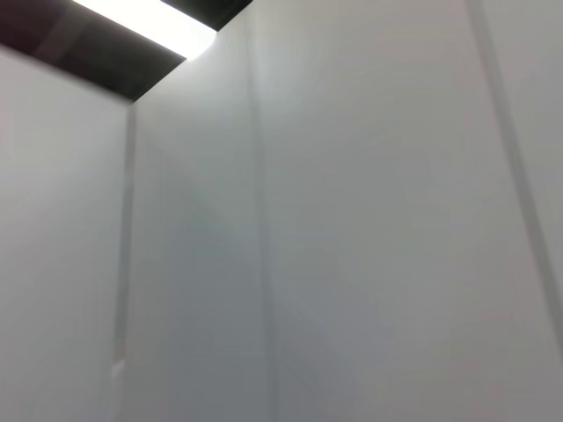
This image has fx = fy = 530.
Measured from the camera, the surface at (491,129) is 52 cm away.
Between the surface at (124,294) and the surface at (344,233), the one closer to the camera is the surface at (344,233).
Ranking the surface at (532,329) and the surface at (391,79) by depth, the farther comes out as the surface at (391,79).
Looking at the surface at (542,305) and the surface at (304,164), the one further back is the surface at (304,164).
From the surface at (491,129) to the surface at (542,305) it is 17 cm.
